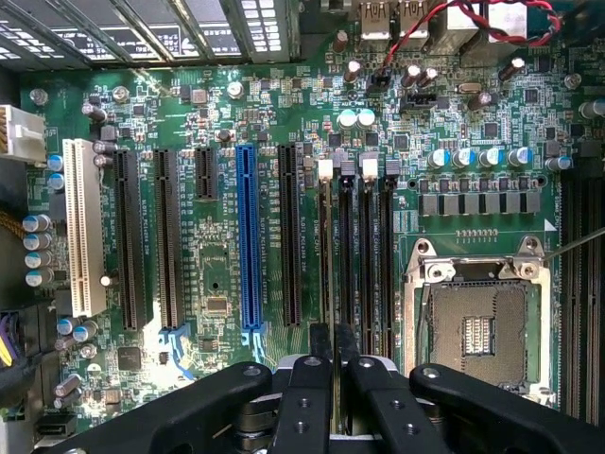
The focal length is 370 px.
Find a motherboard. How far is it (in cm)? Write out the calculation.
Position in the image: (250, 203)
Edges: (49, 242), (560, 217)
Apparent size = √((560 − 49)² + (242 − 217)²) = 512 px
Real size ≈ 26.7 cm
Depth = focal length × real size / apparent size = 370 × 26.7 / 512 = 19.3 cm
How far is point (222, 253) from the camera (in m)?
0.19
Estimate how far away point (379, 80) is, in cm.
17.4
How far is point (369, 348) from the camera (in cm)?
19.2
